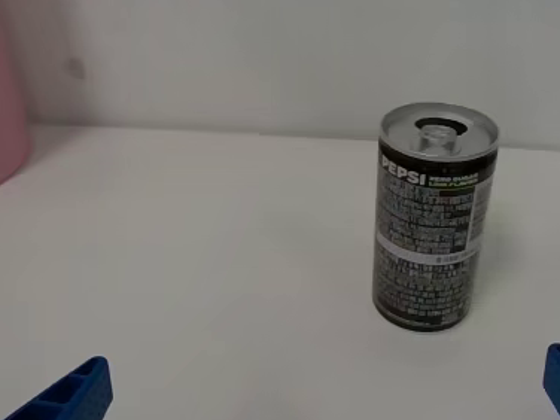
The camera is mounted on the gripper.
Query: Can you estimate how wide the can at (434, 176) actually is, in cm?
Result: about 5 cm
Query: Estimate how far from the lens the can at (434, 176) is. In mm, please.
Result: about 248 mm
